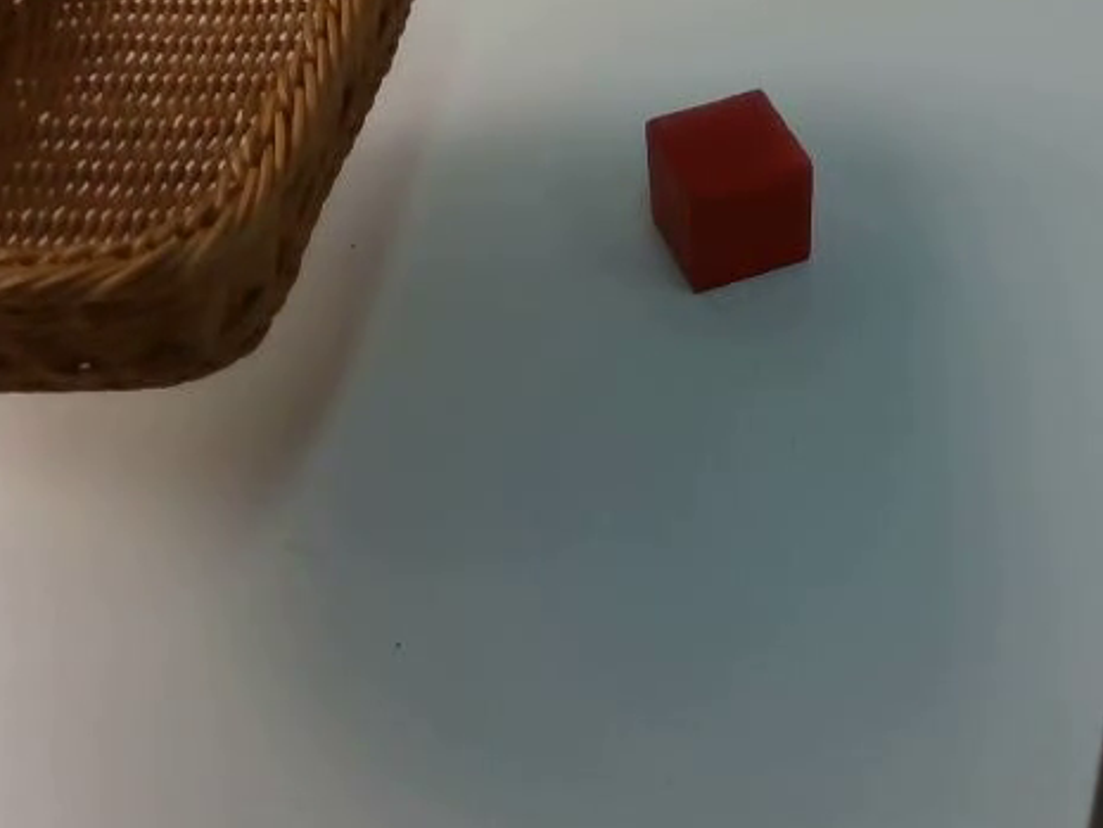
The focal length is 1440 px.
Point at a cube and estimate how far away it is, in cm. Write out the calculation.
Position in the image: (727, 186)
Endpoints: (707, 105), (756, 276)
Span in pixels = √((756 − 707)² + (276 − 105)²) = 178 px
Physical span ≈ 6.8 cm
Depth = focal length × physical span / span in pixels = 1440 × 6.8 / 178 = 55.0 cm
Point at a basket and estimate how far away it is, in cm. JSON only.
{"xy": [131, 74], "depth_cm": 53.7}
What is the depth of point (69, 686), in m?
0.457
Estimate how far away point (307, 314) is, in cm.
56.3
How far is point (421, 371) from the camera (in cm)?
53.9
